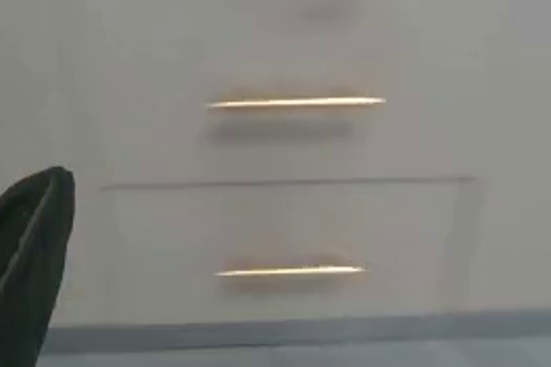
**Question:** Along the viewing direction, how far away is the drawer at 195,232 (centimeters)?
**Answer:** 81.3

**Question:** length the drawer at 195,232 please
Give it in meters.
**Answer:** 0.427

